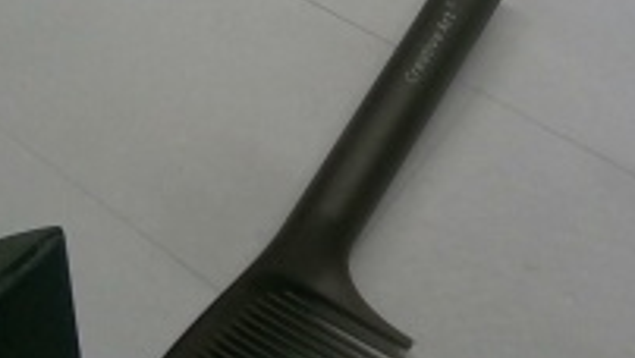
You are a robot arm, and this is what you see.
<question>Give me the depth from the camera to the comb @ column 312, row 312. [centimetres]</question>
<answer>approx. 17.2 centimetres</answer>
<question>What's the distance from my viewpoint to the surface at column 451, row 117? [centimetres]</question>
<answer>approx. 20.1 centimetres</answer>
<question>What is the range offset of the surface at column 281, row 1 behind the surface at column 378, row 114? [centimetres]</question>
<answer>approx. 4.2 centimetres</answer>
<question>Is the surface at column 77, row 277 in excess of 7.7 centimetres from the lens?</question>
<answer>yes</answer>
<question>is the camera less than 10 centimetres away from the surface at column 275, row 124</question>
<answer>no</answer>
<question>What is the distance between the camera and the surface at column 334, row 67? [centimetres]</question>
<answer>approx. 21.4 centimetres</answer>
